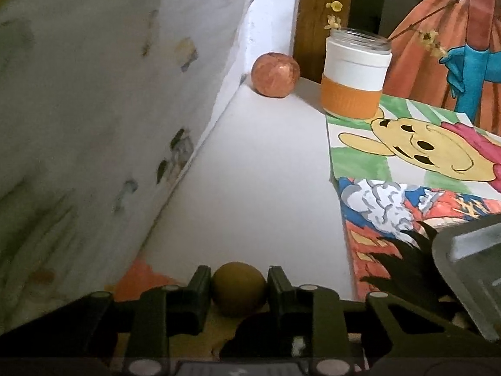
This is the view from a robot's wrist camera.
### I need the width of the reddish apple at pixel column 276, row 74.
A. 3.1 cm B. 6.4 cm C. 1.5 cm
B. 6.4 cm

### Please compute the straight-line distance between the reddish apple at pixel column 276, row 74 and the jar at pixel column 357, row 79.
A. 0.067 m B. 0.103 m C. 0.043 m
B. 0.103 m

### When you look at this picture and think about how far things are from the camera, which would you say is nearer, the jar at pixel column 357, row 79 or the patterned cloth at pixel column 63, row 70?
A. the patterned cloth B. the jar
A. the patterned cloth

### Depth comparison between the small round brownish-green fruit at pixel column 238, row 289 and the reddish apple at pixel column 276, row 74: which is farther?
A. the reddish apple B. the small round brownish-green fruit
A. the reddish apple

